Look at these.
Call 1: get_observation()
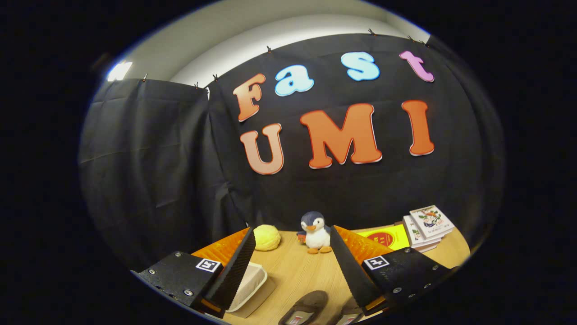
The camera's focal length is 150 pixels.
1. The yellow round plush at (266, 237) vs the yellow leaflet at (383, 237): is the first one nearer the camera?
No
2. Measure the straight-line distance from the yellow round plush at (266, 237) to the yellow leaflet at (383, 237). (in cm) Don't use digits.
Fifty-one centimetres
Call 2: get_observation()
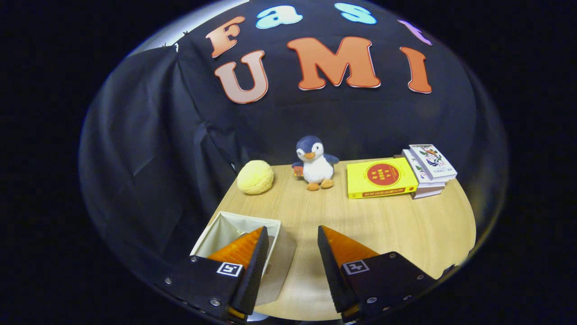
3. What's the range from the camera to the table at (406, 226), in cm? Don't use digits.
Thirty-four centimetres
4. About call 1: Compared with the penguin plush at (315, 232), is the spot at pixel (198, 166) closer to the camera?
No
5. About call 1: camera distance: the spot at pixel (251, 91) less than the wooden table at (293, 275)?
No
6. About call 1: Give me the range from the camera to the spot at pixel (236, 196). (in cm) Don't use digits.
One hundred three centimetres
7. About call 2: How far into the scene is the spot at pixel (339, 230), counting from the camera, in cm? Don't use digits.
Forty-one centimetres
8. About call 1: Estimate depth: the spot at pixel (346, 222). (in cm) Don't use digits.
Seventy-six centimetres
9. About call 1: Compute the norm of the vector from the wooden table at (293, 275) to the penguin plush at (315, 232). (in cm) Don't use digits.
Twenty-four centimetres
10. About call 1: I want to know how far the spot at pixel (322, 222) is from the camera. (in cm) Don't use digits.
Fifty-eight centimetres
